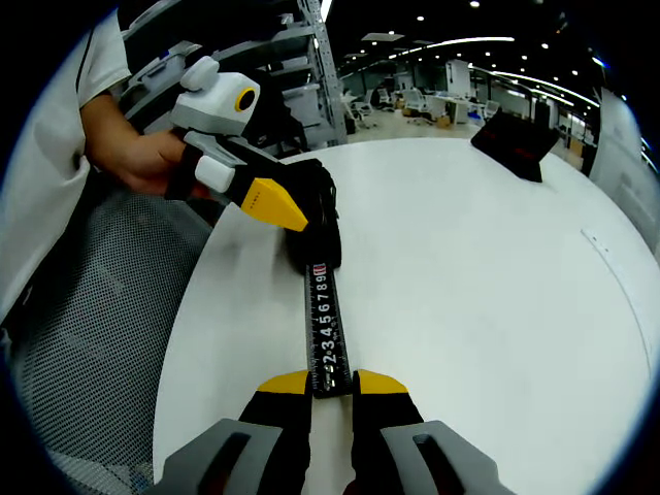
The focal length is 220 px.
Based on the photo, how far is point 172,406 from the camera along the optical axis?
113mm

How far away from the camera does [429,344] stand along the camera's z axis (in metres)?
0.133

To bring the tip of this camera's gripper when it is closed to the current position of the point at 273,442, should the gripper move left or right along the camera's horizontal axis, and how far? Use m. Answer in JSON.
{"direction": "left", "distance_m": 0.021}

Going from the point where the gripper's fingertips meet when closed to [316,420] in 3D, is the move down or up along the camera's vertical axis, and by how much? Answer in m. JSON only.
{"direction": "down", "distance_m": 0.037}

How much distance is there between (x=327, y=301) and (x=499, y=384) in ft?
0.469

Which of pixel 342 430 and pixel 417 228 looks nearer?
pixel 342 430

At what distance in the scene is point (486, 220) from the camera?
21.8 cm

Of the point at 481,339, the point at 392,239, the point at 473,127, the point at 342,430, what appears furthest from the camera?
the point at 473,127

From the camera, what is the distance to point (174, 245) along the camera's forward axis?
9.59 inches

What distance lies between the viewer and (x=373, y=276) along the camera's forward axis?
0.185 meters

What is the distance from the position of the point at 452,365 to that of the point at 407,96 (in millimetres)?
4673

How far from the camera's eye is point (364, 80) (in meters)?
3.830

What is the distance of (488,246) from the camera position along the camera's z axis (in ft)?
0.614

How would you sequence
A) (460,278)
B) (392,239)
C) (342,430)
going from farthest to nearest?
(392,239) → (460,278) → (342,430)

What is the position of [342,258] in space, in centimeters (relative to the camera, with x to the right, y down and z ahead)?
(0.9, -0.3, 20.7)

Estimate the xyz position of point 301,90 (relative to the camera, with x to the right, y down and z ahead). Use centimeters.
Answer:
(-14.9, -81.2, 79.3)

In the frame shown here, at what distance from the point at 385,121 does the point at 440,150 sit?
3.993 meters

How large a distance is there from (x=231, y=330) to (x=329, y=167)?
0.332m

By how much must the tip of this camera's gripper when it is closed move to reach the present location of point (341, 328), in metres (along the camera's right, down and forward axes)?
(0.002, -0.017, 0.016)

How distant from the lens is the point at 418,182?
0.300m

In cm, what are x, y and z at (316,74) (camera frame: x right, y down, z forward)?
(-10.9, -120.5, 102.2)

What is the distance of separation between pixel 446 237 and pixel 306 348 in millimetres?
173

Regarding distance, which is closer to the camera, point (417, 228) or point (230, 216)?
point (417, 228)

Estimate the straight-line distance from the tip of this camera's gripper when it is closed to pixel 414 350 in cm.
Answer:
5.2

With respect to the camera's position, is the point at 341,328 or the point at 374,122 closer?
the point at 341,328

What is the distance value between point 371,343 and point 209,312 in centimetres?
15.0

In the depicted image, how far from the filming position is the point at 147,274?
0.195 meters
